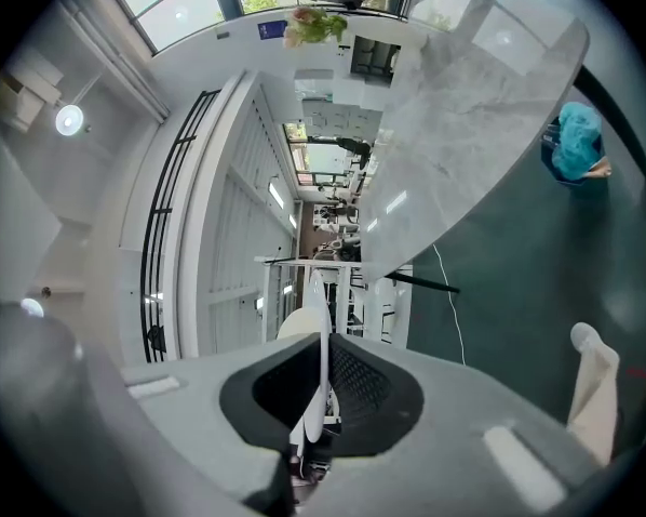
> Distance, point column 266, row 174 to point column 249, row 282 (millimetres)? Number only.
2714
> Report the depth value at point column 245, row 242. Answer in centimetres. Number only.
320.5
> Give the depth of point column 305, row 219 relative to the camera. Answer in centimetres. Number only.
469.3
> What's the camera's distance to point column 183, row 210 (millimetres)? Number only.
1537
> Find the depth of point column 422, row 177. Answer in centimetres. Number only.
35.0
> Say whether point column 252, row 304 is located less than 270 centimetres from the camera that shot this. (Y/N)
N
